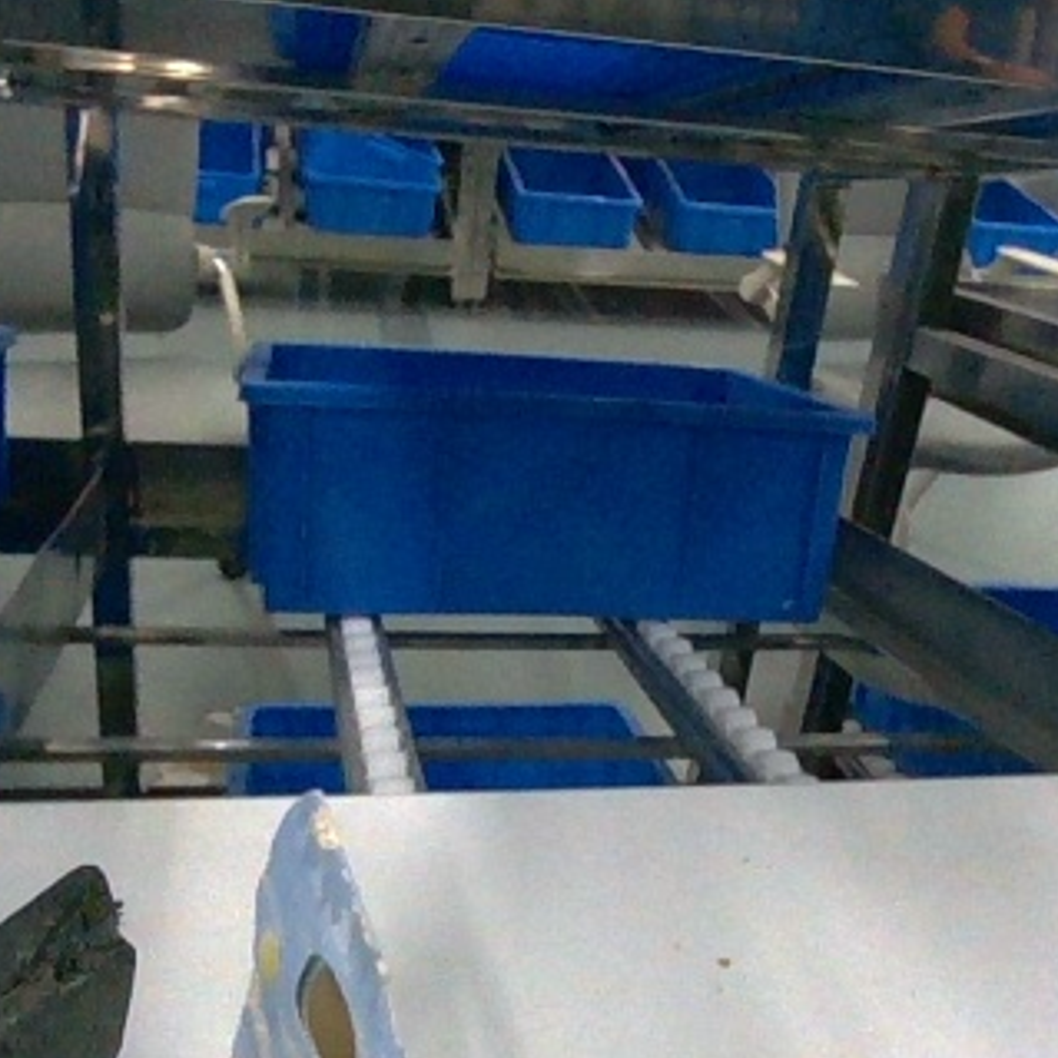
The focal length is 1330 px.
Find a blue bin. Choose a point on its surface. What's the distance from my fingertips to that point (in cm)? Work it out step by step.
Where the fingertips would meet: pixel (685, 915), depth ~ 10.1 cm
Blue bin: pixel (369, 502), depth ~ 96.7 cm
Forward = object depth - fingertip depth = 96.7 - 10.1 = 86.6 cm
Right of the fingertips ~ -15.3 cm
Down from the fingertips ~ -10.5 cm
Distance = sqrt(forward**2 + right**2 + down**2) = sqrt(86.6**2 + (-15.3)**2 + (-10.5)**2) = 88.6 cm
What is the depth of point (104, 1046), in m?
0.105
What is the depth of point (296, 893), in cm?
30.5
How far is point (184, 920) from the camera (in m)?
0.497
